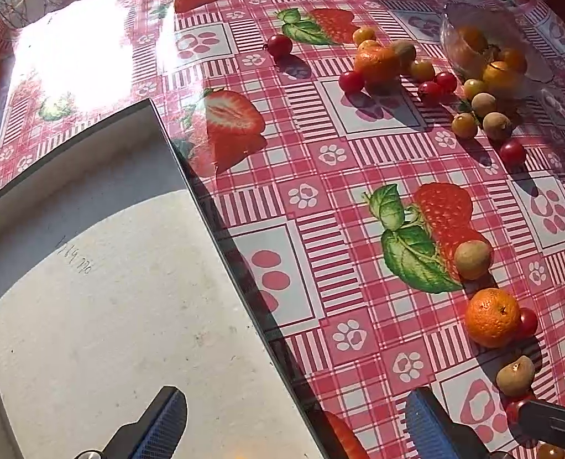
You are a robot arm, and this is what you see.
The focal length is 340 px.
What's the distance from my viewpoint to the spot at pixel (466, 274)? 19.2 centimetres
Would you say the spot at pixel (392, 420) lies more than 7 centimetres from where the camera is? Yes
Tell me the distance from the viewpoint to the spot at pixel (385, 98). 26.7 centimetres
distance the spot at pixel (331, 183) and the spot at pixel (89, 176) 17.8 centimetres
farther from camera: the spot at pixel (403, 325) than the spot at pixel (89, 176)? No
Depth reading at the spot at pixel (469, 406)? 17.0 centimetres
how far away is the spot at pixel (331, 183) from the camera in this shot 23.0 centimetres
